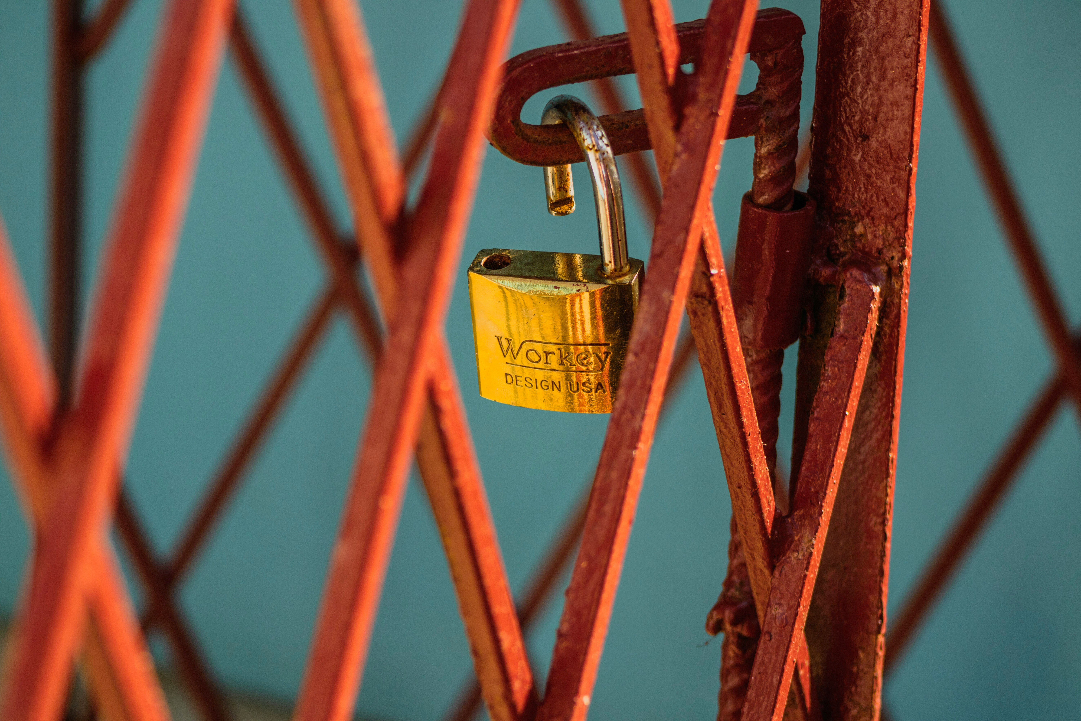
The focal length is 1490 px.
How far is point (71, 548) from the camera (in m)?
0.273
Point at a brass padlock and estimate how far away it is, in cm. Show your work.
Pixel: (560, 294)
Edges: (536, 406), (588, 108)
Size in pixels = √((588 - 536)² + (406 - 108)²) = 303 px
True size ≈ 9.5 cm
Distance from the camera = focal length × true size / size in pixels = 1490 × 9.5 / 303 = 46.7 cm
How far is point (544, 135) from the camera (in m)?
0.387
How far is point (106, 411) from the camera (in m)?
0.274
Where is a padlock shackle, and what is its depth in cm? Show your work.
Pixel: (599, 177)
Edges: (562, 95), (618, 275)
Size in pixels = √((618 - 562)² + (275 - 95)²) = 189 px
True size ≈ 5.2 cm
Distance from the camera = focal length × true size / size in pixels = 1490 × 5.2 / 189 = 41.0 cm
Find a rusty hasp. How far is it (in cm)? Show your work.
Pixel: (610, 66)
Edges: (493, 120), (802, 33)
Size in pixels = √((802 - 493)² + (120 - 33)²) = 321 px
True size ≈ 8.2 cm
Distance from the camera = focal length × true size / size in pixels = 1490 × 8.2 / 321 = 38.1 cm
